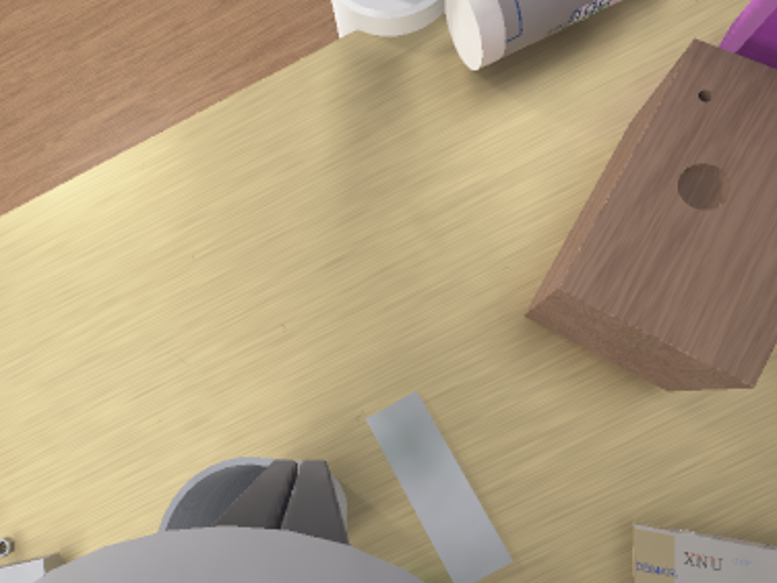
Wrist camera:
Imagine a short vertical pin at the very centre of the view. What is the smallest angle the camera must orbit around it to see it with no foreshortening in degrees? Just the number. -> 78
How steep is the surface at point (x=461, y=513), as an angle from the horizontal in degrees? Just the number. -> 0
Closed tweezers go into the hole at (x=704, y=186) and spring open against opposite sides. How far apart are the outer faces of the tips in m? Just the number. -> 0.022
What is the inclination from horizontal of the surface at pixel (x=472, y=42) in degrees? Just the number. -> 89
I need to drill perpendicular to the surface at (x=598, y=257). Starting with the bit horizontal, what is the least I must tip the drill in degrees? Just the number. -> 90
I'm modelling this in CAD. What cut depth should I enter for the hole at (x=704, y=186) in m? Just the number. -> 0.007
